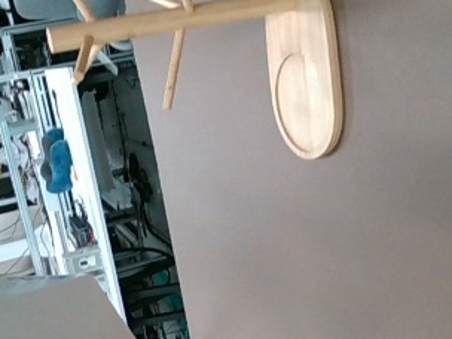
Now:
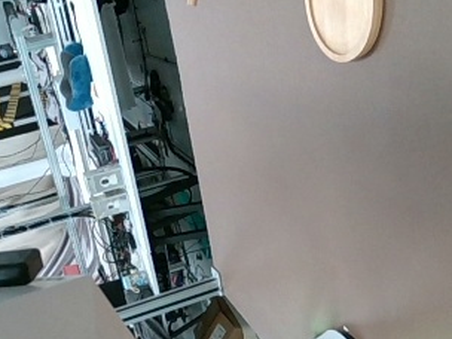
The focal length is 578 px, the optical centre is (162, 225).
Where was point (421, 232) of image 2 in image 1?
[390, 320]
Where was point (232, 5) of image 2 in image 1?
[206, 101]
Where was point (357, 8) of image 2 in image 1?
[320, 111]
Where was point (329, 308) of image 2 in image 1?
out of view
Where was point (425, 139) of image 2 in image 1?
[389, 232]
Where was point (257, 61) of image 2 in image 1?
[231, 154]
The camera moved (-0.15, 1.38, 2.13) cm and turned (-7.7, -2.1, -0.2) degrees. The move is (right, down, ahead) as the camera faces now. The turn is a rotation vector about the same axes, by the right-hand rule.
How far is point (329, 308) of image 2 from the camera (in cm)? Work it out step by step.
In image 1: out of view, so can't triangulate
Depth by eye ≈ 93.3 cm
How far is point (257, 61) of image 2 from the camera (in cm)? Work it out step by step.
In image 1: (231, 154)
Lens distortion: small
Corrected for the turn = (231, 154) rotated by (7.7, 2.1, 0.2) degrees = (255, 73)
Shift in y = 73 - 61 = 12 px
Pixels from centre = 73 - 225 = -152 px
Depth = (focal length × move down - pixels from centre × move ahead) / shift = (578 × 1.38 - (-152) × 2.13) / 12 = (797.64 - (-323.76)) / 12 = 1121.4 / 12 = 93.5 cm
